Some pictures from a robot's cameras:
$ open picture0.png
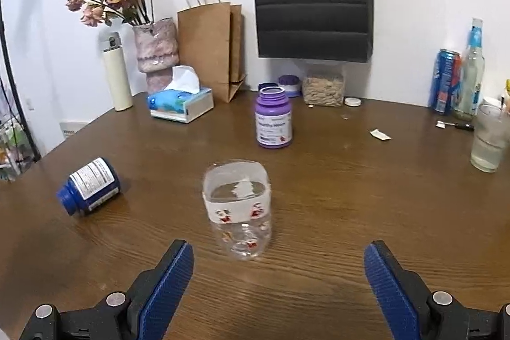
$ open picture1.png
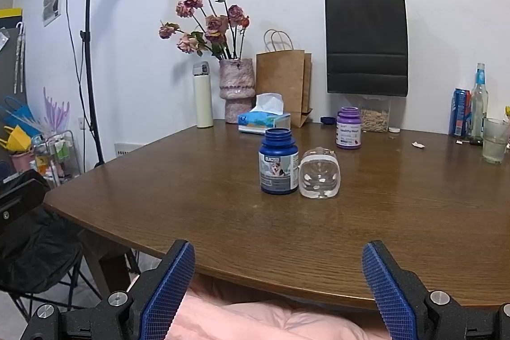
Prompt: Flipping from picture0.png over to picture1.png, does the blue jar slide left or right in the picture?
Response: Right.

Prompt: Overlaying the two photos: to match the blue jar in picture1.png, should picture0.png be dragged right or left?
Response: Right.

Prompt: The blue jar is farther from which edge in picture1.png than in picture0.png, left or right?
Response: Left.

